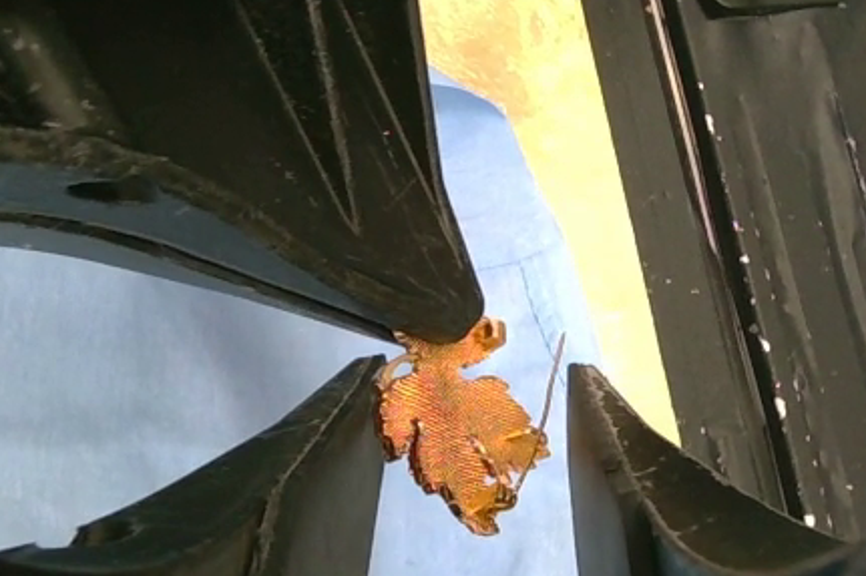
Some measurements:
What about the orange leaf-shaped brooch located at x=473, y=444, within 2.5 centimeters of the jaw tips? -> yes
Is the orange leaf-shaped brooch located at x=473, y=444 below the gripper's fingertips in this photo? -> yes
